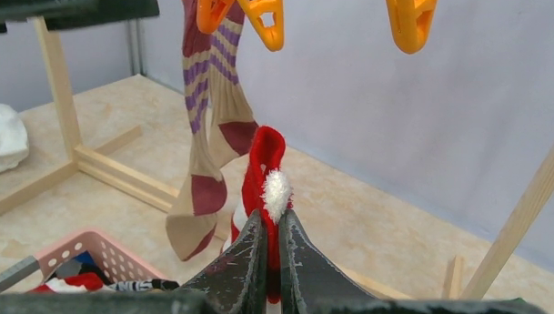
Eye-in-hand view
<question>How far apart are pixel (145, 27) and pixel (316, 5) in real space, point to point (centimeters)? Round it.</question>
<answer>Roughly 47 centimeters in a straight line.</answer>
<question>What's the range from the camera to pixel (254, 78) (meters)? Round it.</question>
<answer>It's 0.81 meters away.</answer>
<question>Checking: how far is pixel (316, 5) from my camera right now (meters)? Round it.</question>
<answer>0.66 meters from the camera.</answer>
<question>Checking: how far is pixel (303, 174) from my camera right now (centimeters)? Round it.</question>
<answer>71 centimeters or so.</answer>
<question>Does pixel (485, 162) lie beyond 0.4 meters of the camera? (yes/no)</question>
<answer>yes</answer>
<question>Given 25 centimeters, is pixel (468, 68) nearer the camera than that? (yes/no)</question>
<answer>no</answer>
